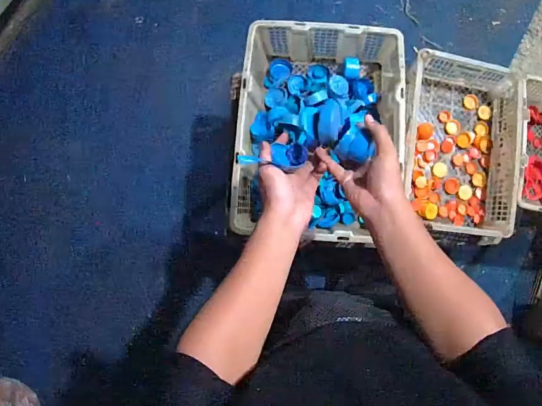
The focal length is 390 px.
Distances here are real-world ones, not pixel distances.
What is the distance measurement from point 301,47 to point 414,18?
2.666ft

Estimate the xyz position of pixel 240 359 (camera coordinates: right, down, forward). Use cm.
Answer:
(-3.9, 18.7, 43.8)

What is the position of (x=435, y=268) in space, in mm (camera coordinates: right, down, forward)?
(194, 82, 431)

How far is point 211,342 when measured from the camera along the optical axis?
0.44 m

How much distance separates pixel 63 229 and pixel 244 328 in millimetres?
1345

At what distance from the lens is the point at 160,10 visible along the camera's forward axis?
145.6 cm

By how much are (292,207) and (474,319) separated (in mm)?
276

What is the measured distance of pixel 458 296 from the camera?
1.344 ft

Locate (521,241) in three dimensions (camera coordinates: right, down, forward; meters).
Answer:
(0.983, 0.176, 1.307)

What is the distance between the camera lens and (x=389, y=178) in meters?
0.48

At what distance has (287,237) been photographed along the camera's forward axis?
19.95 inches

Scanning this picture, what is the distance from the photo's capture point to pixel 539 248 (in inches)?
50.03

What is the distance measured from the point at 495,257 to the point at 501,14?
1.05m

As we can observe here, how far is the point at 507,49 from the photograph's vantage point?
4.456ft

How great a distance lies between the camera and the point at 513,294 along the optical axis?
131.1 cm

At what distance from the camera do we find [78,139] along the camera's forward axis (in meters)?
1.50

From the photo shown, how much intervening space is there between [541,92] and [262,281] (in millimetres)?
1002
